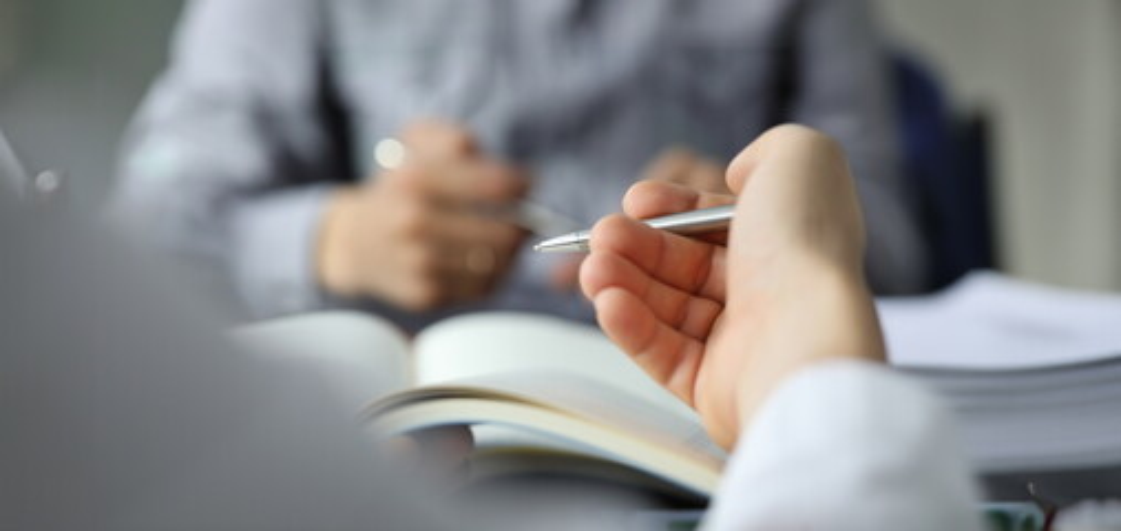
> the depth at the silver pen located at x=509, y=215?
~133.2 centimetres.
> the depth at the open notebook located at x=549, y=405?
~75.1 centimetres.
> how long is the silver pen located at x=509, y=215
~14.1 centimetres.
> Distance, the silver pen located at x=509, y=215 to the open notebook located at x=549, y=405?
~58.7 centimetres.
